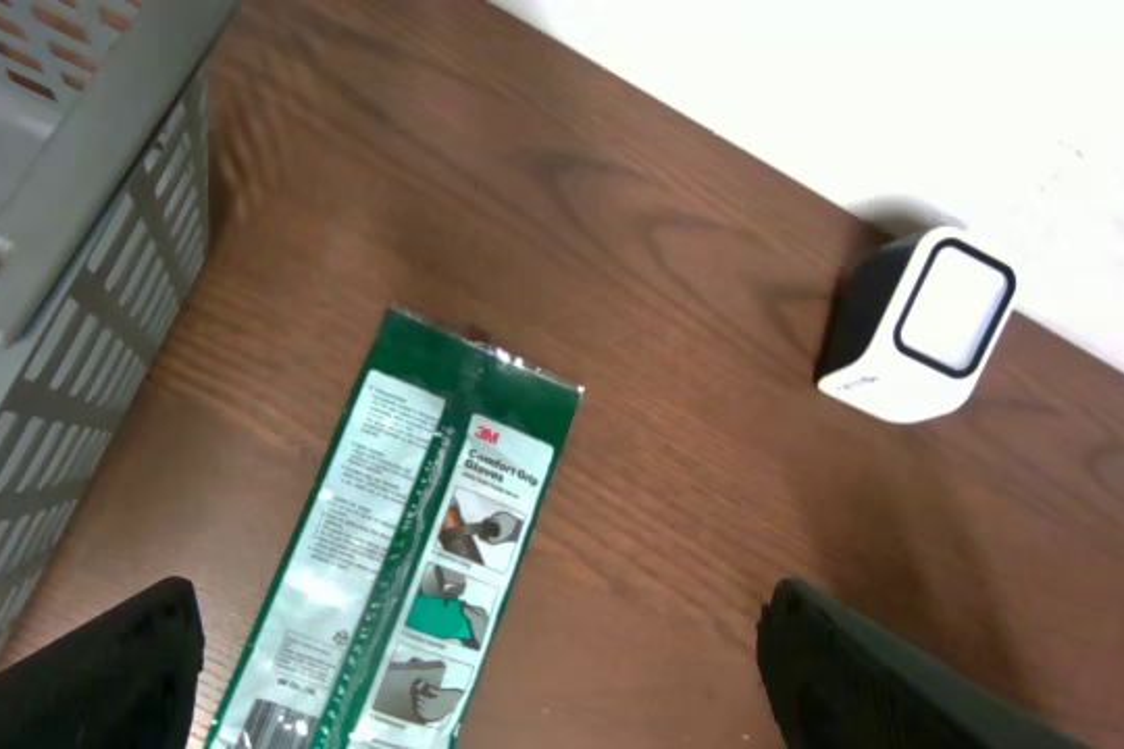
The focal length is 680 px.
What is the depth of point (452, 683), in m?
0.399
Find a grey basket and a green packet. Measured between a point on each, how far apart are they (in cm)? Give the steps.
Grey basket: pixel (19, 105), depth ≈ 37.0 cm
Green packet: pixel (384, 606), depth ≈ 39.6 cm
Difference across the image ≈ 34.7 cm
Depth difference = 39.6 - 37.0 = 2.6 cm
Straight-line distance = √(difference across the image² + depth difference²) = √(34.7² + 2.6²) = 34.8 cm
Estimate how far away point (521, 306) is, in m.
0.465
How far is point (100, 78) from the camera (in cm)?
15.1
